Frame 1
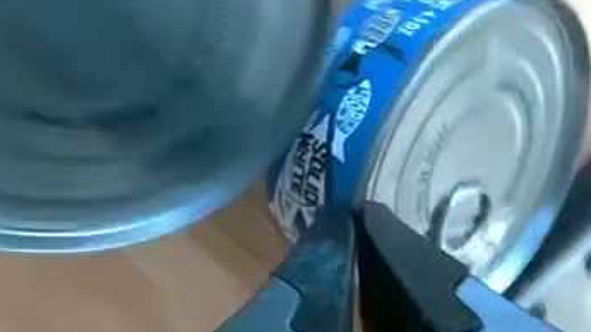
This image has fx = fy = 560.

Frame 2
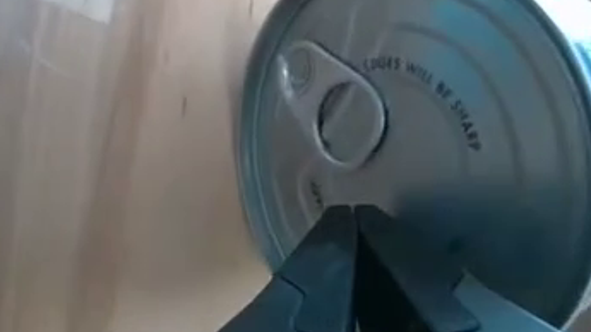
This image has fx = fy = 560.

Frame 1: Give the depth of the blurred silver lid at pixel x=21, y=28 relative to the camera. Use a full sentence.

As far as I can tell, the blurred silver lid at pixel x=21, y=28 is 8.6 centimeters from the camera.

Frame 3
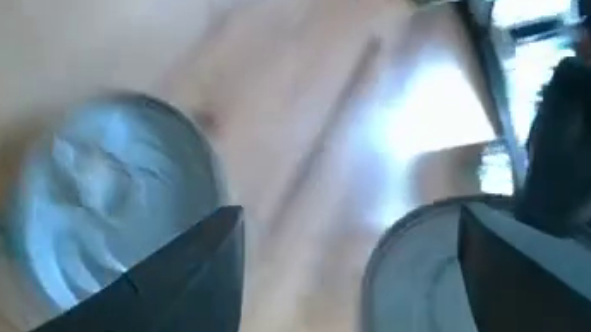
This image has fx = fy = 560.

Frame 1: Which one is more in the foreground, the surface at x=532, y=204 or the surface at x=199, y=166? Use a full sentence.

Between the surface at x=532, y=204 and the surface at x=199, y=166, the one that comes first in depth is the surface at x=199, y=166.

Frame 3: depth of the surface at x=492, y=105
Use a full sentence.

The camera is separated from the surface at x=492, y=105 by 71.7 centimeters.

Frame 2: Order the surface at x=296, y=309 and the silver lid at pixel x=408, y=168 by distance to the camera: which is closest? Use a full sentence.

Between the surface at x=296, y=309 and the silver lid at pixel x=408, y=168, the lens is nearest to the surface at x=296, y=309.

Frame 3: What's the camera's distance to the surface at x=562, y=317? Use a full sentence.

The camera sees the surface at x=562, y=317 at a depth of 7.1 centimeters.

